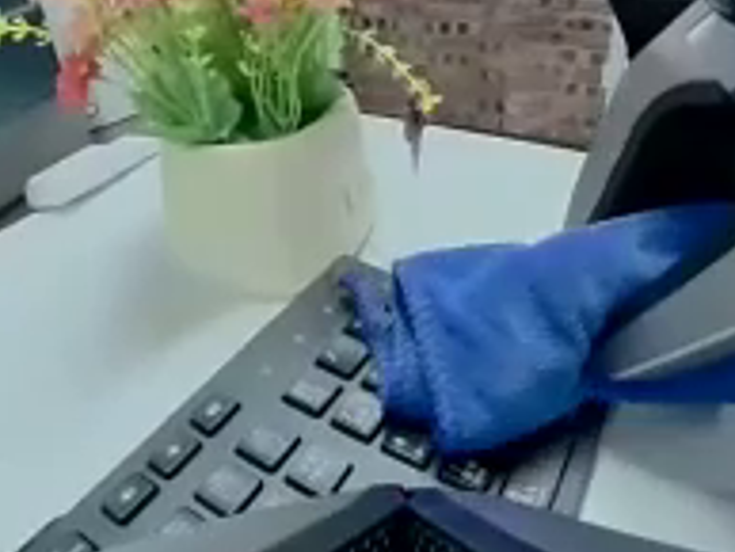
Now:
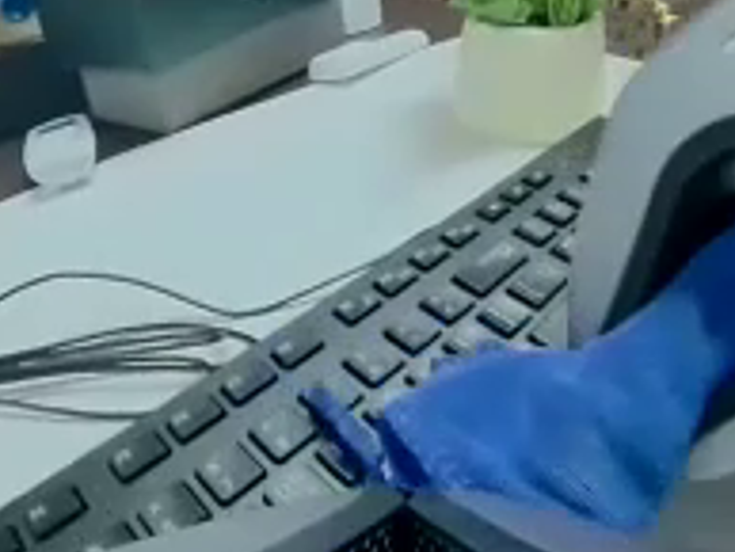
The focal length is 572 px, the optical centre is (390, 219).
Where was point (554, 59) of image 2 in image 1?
[275, 179]
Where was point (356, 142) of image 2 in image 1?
[43, 317]
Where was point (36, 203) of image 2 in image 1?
out of view
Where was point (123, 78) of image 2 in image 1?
out of view
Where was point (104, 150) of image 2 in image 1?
out of view
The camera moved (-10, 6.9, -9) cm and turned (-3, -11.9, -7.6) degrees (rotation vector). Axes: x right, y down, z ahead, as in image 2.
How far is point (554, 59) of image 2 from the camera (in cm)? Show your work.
Same point in image 1: (275, 179)
Lens distortion: too large to triangulate
Depth by eye ~ 35.3 cm
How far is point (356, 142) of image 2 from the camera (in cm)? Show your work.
Same point in image 1: (43, 317)
Lens distortion: too large to triangulate
Depth by eye ~ 39.3 cm
